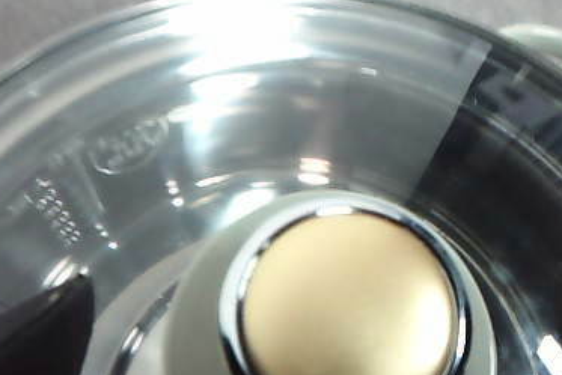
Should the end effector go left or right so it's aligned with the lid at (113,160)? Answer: left
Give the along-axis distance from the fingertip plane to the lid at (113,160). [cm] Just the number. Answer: 8.1
